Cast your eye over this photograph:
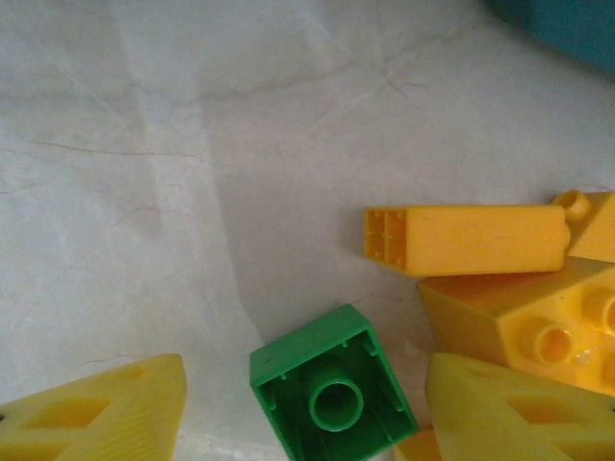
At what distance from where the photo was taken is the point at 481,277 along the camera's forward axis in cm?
9.8

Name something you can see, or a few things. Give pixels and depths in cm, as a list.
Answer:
- upside-down green brick (332, 400): 9.7 cm
- wider studded yellow brick (538, 327): 7.7 cm
- long yellow brick (461, 241): 8.2 cm

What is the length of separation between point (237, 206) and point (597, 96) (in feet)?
0.390

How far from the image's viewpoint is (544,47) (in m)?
0.116

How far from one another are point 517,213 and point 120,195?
0.099 metres

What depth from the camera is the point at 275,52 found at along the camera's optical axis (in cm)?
10.5

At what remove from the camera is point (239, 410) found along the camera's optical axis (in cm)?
11.0

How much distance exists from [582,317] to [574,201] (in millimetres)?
46

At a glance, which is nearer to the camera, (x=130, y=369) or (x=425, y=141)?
(x=130, y=369)

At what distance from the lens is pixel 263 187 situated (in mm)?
107

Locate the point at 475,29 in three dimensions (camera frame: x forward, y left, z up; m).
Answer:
(0.112, -0.052, 0.061)

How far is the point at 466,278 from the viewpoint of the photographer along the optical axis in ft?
0.333

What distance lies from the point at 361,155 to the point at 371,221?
0.020m

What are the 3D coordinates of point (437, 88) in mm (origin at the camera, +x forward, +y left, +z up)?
(112, -40, 43)

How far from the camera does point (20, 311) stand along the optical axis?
10.0 cm

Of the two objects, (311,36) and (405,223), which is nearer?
(405,223)

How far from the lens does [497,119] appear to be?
0.378 ft
